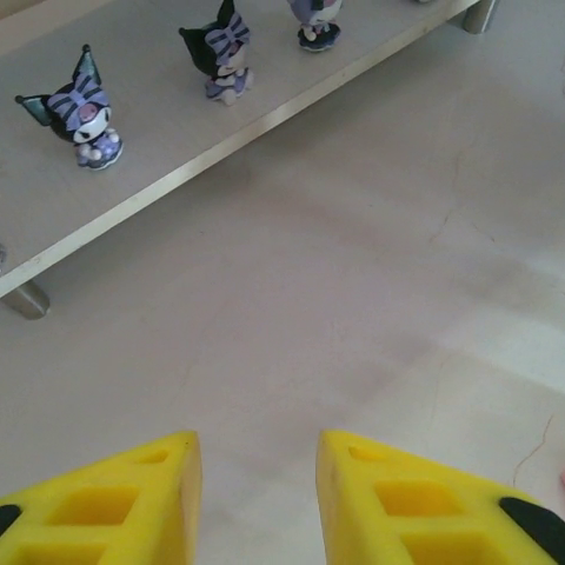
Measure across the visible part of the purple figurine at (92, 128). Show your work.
Real span: about 5.3 cm
Edges: (62, 87), (116, 159)
Span in the image = sqrt((116 - 62)^2 + (159 - 87)^2) = 90 px
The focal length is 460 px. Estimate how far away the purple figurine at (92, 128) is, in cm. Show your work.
Distance = focal length * real span / span in the image = 460 * 5.3 / 90 = 27.1 cm
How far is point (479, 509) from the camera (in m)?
0.061
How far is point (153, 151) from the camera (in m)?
0.307
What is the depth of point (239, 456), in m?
0.274
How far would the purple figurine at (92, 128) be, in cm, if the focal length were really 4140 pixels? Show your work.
Distance = focal length * real span / span in the image = 4140 * 5.3 / 90 = 243.8 cm
